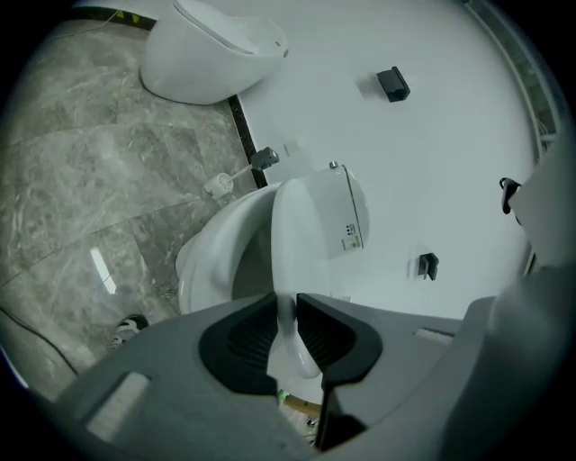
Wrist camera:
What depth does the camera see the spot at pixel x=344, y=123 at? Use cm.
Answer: The estimated depth of the spot at pixel x=344, y=123 from the camera is 65.2 centimeters.
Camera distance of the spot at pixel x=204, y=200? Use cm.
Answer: From the viewpoint of this photo, the spot at pixel x=204, y=200 is 60.0 centimeters away.
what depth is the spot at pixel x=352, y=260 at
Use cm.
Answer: The range from the camera to the spot at pixel x=352, y=260 is 91.5 centimeters.
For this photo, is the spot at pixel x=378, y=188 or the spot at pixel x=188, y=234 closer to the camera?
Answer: In this photo, of the spot at pixel x=378, y=188 and the spot at pixel x=188, y=234, the one closer to the camera is the spot at pixel x=188, y=234.
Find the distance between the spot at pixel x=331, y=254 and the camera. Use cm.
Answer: The spot at pixel x=331, y=254 is at a depth of 58.6 centimeters.
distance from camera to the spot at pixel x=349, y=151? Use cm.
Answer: The camera depth at the spot at pixel x=349, y=151 is 70.0 centimeters.
